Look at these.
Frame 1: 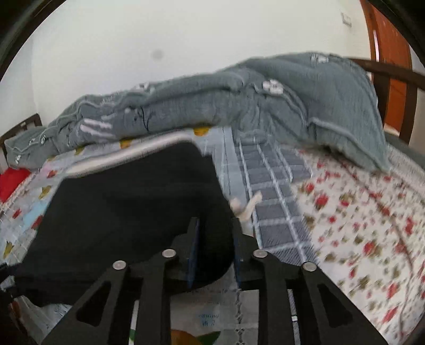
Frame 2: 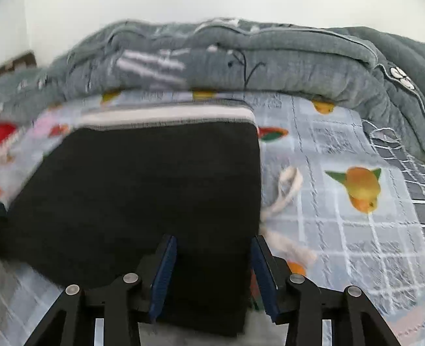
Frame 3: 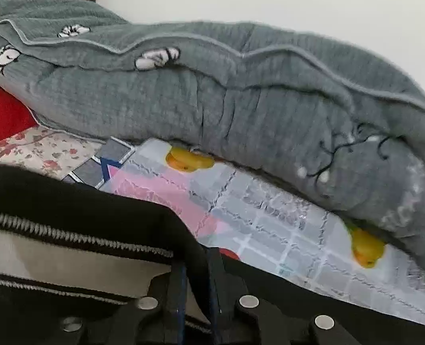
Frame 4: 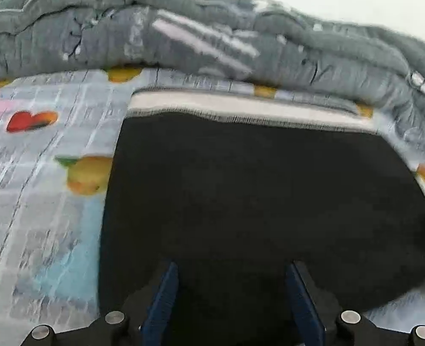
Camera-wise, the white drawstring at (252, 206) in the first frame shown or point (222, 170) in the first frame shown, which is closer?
I'd say the white drawstring at (252, 206) in the first frame shown.

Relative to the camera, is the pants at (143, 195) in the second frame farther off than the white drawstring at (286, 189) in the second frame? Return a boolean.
false

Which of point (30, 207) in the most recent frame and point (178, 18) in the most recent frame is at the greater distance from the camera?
point (178, 18) in the most recent frame

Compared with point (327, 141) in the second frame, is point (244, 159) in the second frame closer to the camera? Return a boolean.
true

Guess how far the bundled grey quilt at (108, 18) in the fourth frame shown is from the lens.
Somewhere near 0.368 metres.

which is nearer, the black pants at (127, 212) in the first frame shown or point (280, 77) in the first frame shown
The black pants at (127, 212) in the first frame shown is nearer the lens.

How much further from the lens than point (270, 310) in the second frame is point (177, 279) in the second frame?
Depth difference is 0.045 metres.

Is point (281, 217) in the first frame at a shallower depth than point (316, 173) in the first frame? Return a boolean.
true

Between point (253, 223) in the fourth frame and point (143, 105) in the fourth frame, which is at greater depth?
Point (143, 105) in the fourth frame is more distant.

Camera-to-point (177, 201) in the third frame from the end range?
I'd say 0.149 metres.

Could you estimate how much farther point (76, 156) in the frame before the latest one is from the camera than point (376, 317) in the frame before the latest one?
Around 0.126 metres deeper.

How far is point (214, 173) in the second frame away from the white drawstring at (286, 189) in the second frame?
About 0.084 metres, straight-line.

